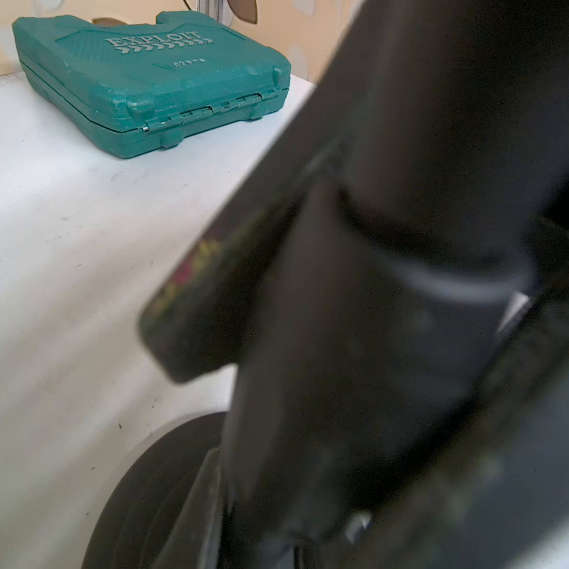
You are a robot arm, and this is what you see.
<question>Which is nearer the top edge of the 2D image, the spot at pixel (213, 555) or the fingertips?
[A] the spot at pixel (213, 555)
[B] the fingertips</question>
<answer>B</answer>
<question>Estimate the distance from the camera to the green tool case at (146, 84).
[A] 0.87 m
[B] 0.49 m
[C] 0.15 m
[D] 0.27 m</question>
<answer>D</answer>
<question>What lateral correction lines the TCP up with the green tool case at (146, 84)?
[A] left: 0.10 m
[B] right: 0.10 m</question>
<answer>A</answer>
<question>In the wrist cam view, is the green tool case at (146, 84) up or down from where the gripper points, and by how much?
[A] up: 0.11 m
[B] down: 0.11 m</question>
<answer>A</answer>
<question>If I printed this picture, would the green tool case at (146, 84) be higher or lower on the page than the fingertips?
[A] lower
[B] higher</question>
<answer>B</answer>
